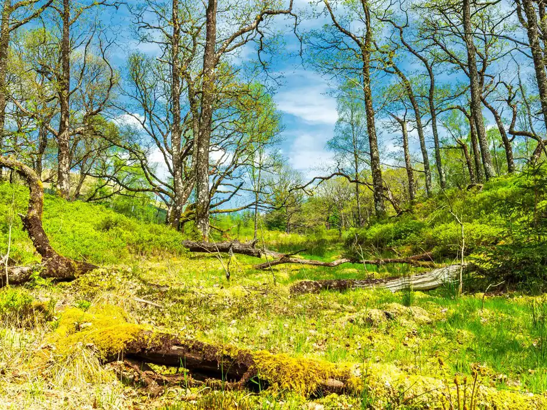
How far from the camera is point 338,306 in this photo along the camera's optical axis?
6.07 meters

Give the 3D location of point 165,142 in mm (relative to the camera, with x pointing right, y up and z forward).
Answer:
(-6206, 3545, 23696)

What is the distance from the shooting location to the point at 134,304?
5.32 metres

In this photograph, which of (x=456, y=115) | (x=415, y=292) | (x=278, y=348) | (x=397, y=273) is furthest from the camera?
(x=456, y=115)

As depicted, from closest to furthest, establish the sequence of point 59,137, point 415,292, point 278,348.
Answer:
point 278,348 → point 415,292 → point 59,137

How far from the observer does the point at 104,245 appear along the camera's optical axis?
9871 millimetres

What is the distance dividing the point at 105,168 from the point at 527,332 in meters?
17.0

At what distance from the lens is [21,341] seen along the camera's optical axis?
11.6ft

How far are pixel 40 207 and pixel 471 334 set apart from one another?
5994 mm

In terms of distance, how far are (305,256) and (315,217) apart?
39120 millimetres

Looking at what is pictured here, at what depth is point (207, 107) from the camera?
1525 centimetres

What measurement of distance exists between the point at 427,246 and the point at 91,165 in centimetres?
2181

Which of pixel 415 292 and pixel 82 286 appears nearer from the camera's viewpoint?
pixel 82 286

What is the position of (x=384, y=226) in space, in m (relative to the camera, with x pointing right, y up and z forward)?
(4.06, -0.82, 15.98)

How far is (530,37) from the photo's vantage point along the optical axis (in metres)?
15.4

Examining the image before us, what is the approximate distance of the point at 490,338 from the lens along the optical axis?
4.34 metres

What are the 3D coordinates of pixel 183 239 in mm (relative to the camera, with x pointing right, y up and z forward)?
(-2971, -1114, 13556)

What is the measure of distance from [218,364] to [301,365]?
0.60 m

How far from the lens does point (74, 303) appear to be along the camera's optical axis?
4.99 metres

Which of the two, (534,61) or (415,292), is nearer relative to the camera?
(415,292)

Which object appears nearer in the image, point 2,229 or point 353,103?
point 2,229

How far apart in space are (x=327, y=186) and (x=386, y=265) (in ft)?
130

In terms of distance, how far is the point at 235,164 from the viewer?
946 inches
